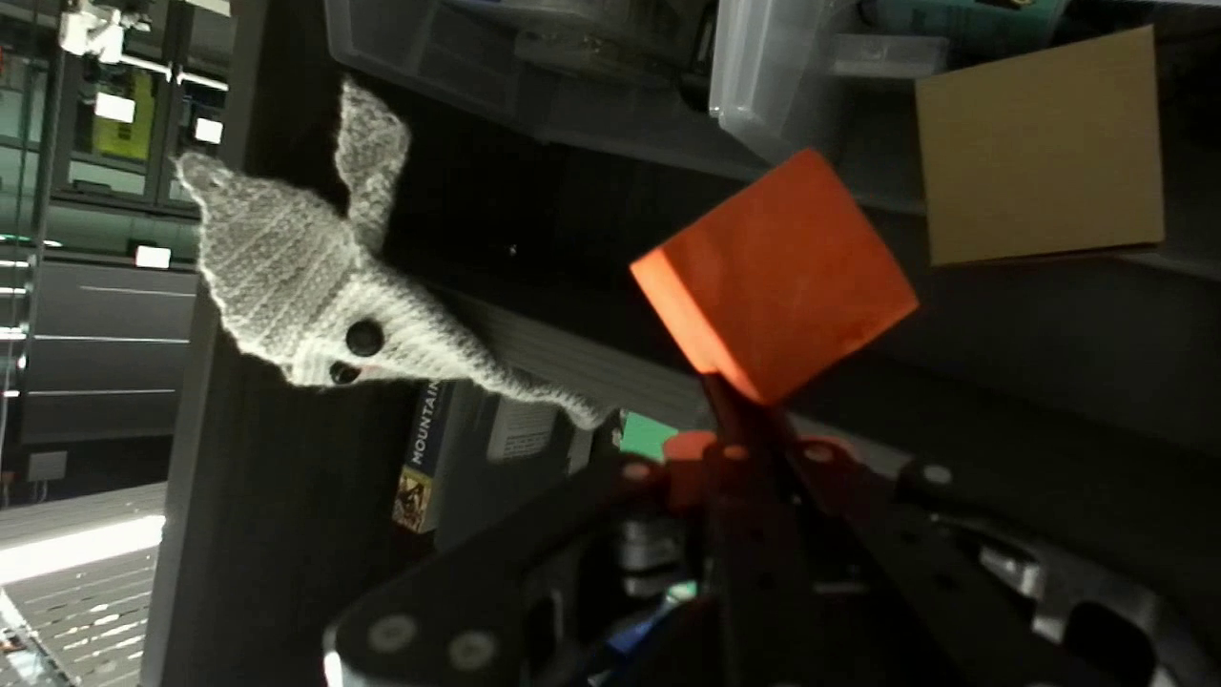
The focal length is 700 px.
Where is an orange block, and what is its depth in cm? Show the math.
Location: (774, 284)
Endpoints: (681, 349), (869, 223)
Size in pixels = √((869 - 681)² + (349 - 223)²) = 226 px
Real size ≈ 5.1 cm
Depth = focal length × real size / size in pixels = 700 × 5.1 / 226 = 15.8 cm
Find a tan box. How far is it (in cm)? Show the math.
Location: (1041, 149)
Endpoints: (1033, 53), (1051, 253)
Size in pixels = √((1051 - 1033)² + (253 - 53)²) = 201 px
Real size ≈ 9.6 cm
Depth = focal length × real size / size in pixels = 700 × 9.6 / 201 = 33.4 cm
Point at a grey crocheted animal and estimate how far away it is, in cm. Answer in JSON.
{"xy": [324, 313], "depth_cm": 33.0}
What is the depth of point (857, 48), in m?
0.388
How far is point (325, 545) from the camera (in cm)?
57.9
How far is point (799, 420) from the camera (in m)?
0.271
